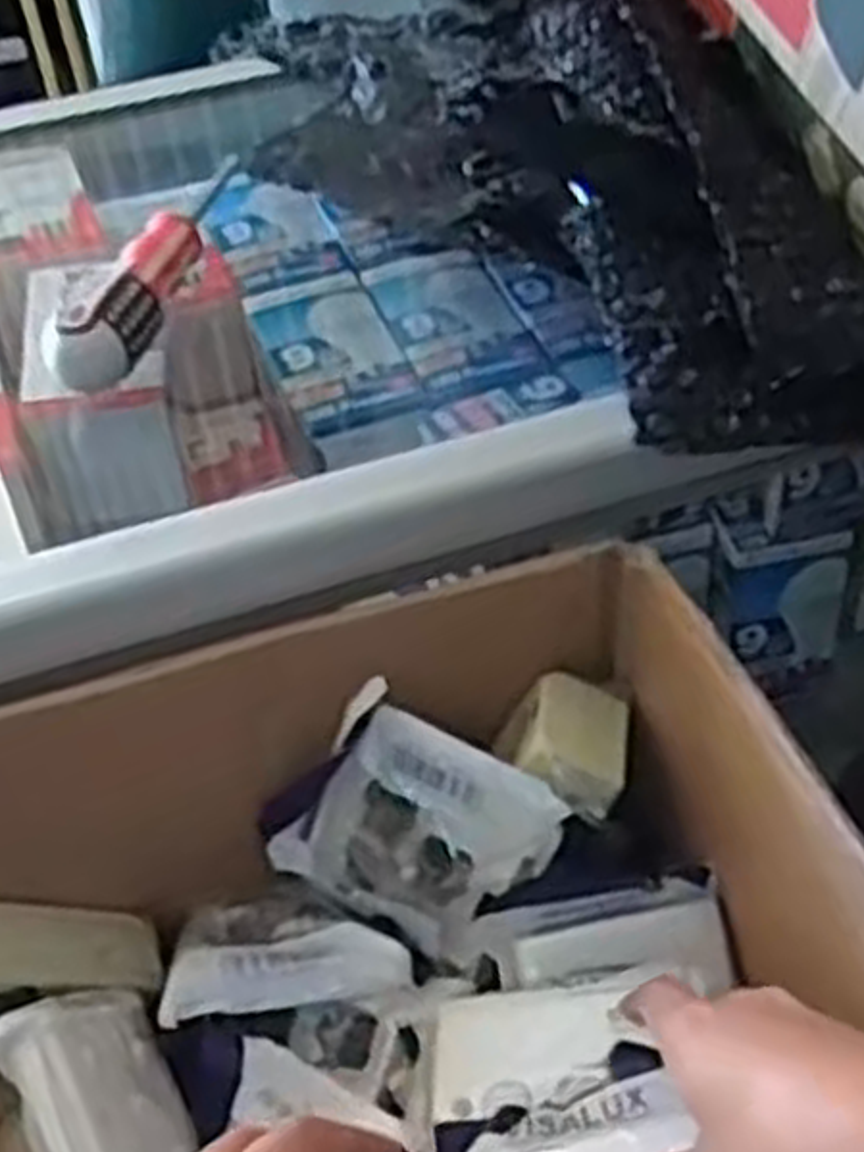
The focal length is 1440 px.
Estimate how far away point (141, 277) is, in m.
0.61
